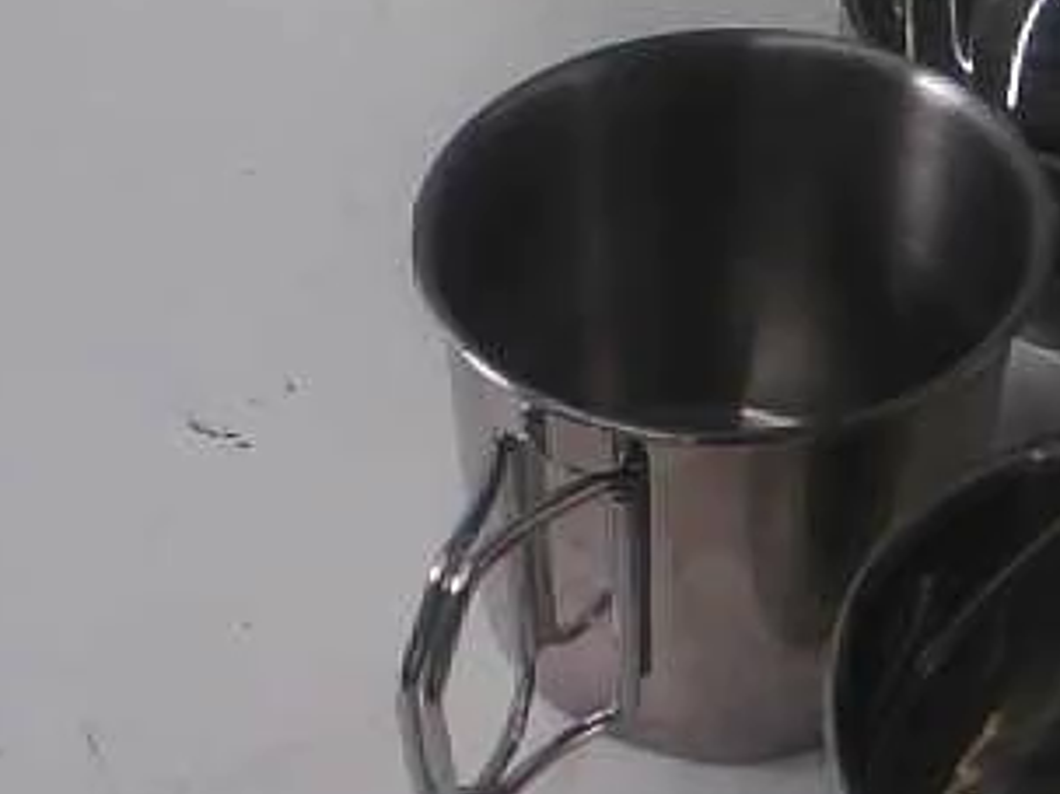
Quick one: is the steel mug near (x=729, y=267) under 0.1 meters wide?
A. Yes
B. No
A

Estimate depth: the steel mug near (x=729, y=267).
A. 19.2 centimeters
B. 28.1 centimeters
B

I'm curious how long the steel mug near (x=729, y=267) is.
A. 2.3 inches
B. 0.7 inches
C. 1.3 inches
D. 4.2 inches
D

